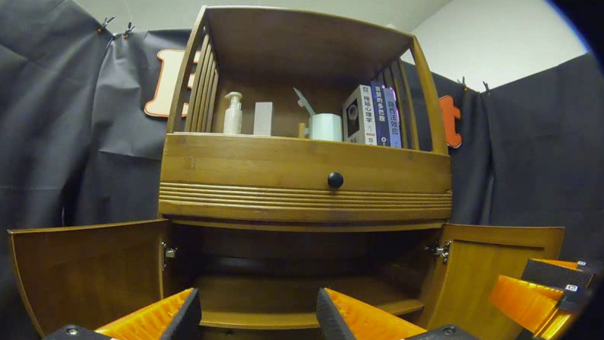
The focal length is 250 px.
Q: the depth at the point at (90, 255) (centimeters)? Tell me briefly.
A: Looking through the camera, the point at (90, 255) is about 14.6 cm away.
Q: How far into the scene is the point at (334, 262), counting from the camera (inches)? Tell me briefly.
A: The range from the camera to the point at (334, 262) is 26.3 in.
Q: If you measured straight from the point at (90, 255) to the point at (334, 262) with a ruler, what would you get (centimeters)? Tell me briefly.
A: Measured point to point, the point at (90, 255) and the point at (334, 262) are 63.9 cm apart.
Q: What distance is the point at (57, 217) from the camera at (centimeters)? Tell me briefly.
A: Measured from the camera, the point at (57, 217) is 35.7 cm away.
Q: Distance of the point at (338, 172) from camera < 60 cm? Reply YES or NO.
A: YES
